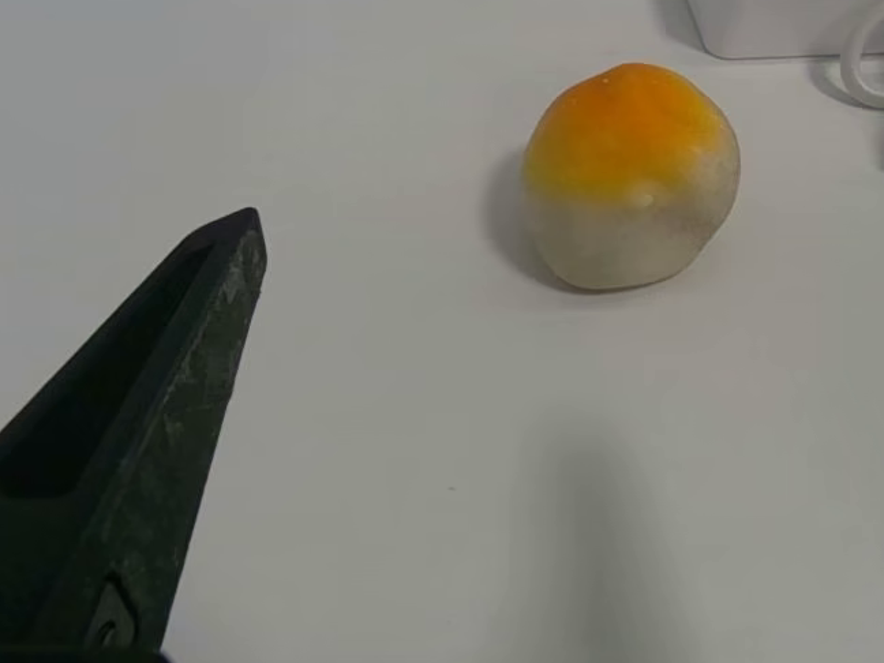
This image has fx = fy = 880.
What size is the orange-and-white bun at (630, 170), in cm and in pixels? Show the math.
Real span: about 6.0 cm
Endpoints: (630, 63), (630, 288)
Span in the image = 288 - 63 = 225 px
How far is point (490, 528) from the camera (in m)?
0.19
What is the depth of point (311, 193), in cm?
26.5
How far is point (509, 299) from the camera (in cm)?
23.4
